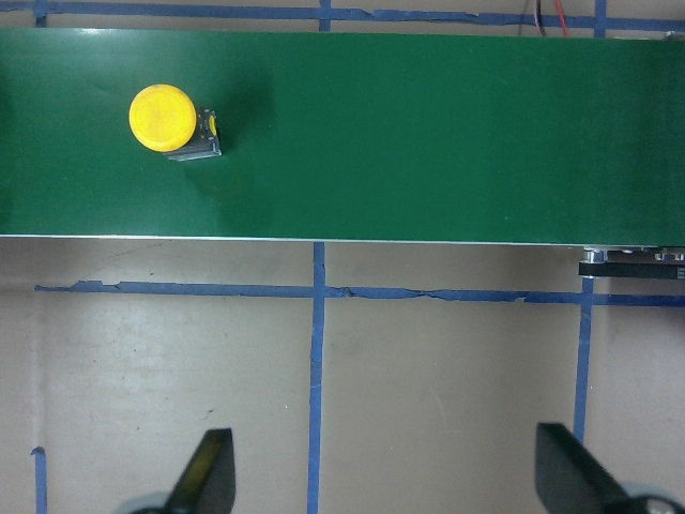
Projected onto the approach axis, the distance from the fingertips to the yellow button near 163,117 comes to 0.16 meters.
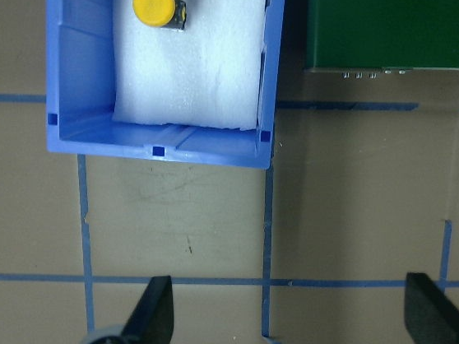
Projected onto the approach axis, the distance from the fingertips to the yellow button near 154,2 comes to 0.21 meters.
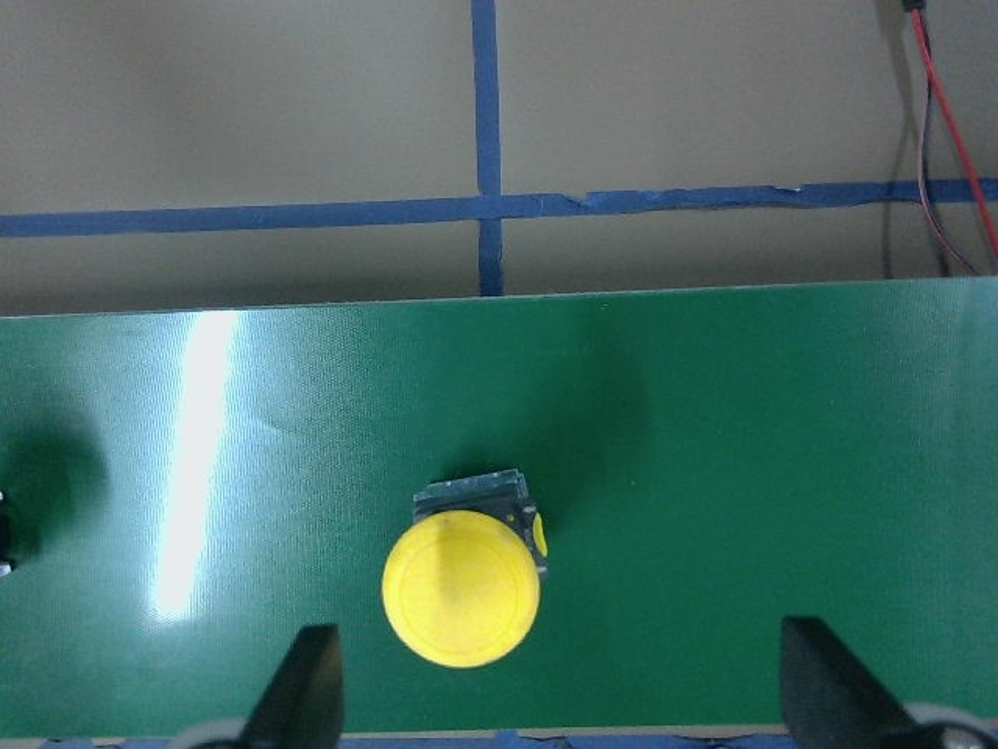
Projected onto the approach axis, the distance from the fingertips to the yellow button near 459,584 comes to 0.04 meters.
